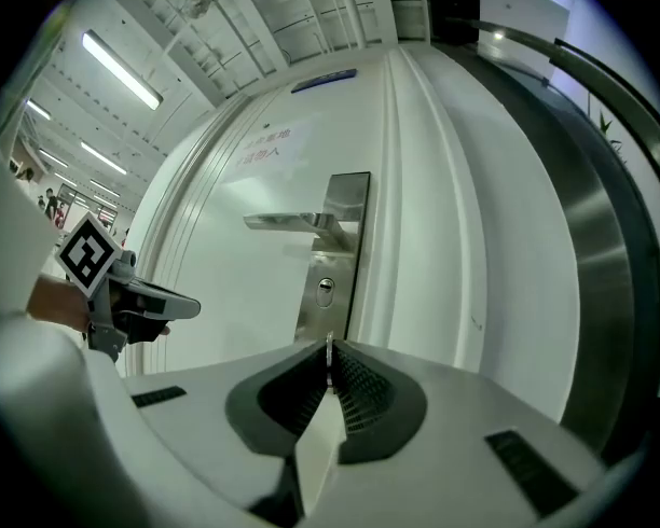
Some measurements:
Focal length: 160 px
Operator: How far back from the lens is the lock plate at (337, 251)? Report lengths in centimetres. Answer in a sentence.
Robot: The photo places the lock plate at (337, 251) at a depth of 22.6 cm.
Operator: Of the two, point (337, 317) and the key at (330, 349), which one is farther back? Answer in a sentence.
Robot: Out of point (337, 317) and the key at (330, 349), the one further from the camera is point (337, 317).
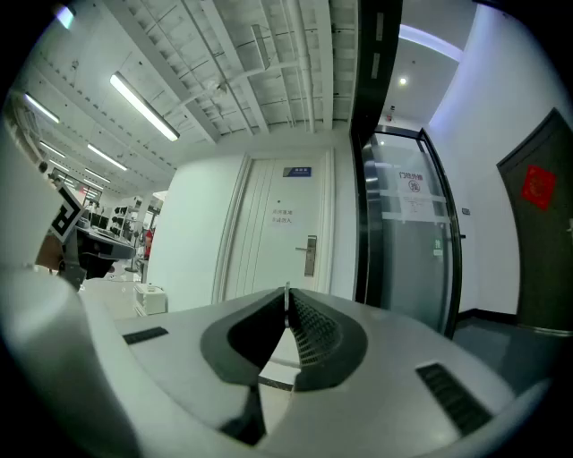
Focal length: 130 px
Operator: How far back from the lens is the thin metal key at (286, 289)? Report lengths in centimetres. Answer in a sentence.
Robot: The photo places the thin metal key at (286, 289) at a depth of 10.2 cm.
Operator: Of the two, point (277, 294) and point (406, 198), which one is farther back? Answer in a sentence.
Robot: Out of point (277, 294) and point (406, 198), the one further from the camera is point (406, 198).
